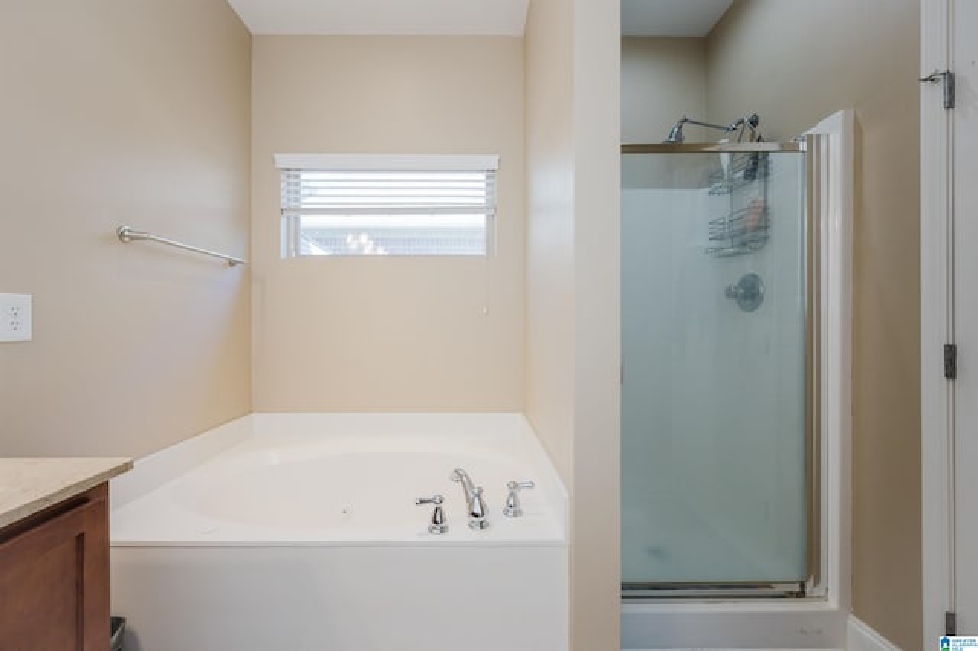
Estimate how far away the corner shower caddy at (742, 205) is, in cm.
177.4
